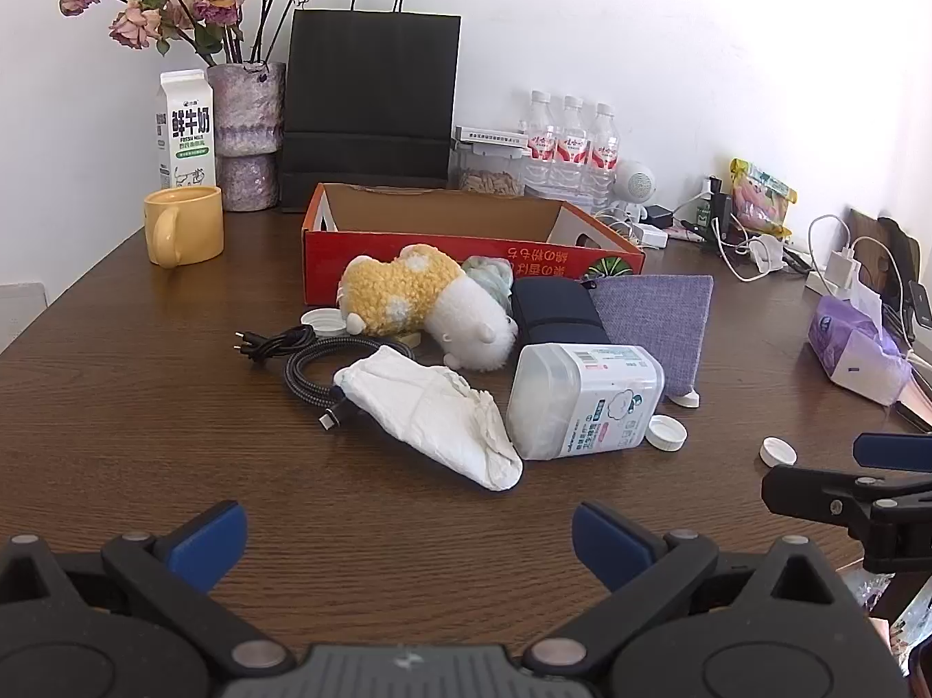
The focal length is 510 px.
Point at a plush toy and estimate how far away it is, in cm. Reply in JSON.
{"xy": [422, 290], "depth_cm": 37.6}
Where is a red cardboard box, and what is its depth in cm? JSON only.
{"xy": [365, 216], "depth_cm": 64.0}
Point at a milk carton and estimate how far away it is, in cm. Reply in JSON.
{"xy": [186, 135], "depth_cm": 62.9}
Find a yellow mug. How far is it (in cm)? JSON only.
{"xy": [182, 216], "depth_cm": 50.8}
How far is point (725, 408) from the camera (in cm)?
36.7
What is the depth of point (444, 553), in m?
0.237
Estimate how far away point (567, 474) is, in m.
0.292
